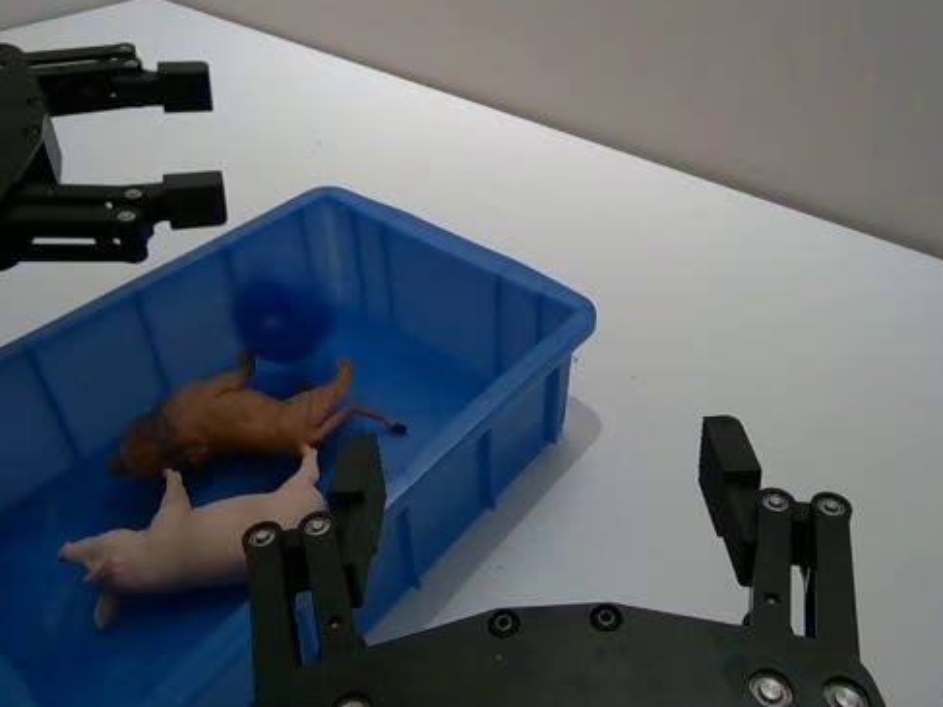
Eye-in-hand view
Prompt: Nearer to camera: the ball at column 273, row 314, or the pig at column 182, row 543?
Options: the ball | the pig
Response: the pig

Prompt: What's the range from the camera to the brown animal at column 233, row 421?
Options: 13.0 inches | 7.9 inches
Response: 13.0 inches

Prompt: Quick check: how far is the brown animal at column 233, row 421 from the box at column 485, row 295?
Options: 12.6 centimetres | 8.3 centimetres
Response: 12.6 centimetres

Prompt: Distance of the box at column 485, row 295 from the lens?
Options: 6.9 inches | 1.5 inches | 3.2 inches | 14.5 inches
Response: 14.5 inches

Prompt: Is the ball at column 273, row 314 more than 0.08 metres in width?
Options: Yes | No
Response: No

